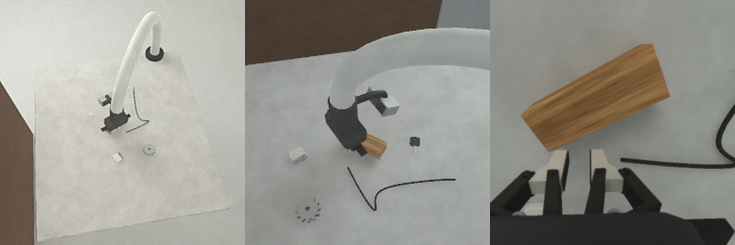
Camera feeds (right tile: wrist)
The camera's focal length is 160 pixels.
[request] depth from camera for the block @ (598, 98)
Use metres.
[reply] about 0.100 m
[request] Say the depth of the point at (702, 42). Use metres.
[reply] about 0.120 m
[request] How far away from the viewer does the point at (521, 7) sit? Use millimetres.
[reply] about 97 mm
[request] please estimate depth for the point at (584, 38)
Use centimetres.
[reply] about 10.9 cm
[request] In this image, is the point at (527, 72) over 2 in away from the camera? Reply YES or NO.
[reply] YES
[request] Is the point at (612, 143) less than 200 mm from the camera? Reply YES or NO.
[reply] YES
